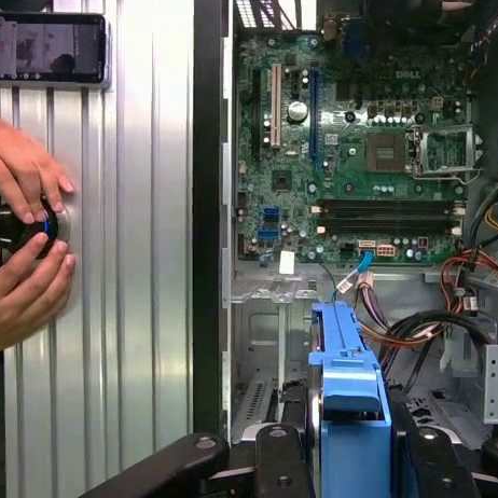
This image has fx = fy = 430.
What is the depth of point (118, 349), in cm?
48.8
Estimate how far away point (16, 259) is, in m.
0.433
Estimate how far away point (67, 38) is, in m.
0.461
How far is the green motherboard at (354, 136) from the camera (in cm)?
45.8
